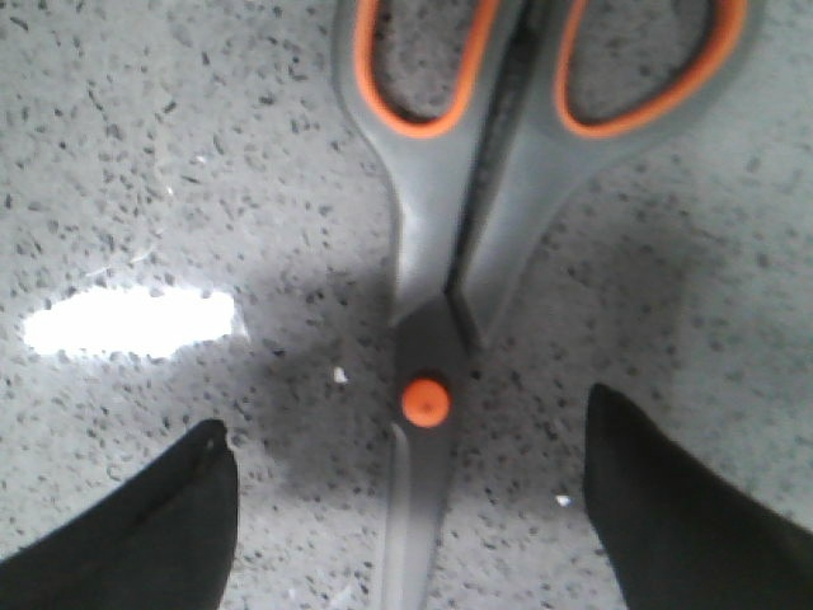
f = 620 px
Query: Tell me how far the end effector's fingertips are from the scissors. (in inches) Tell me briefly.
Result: 1.6 in away.
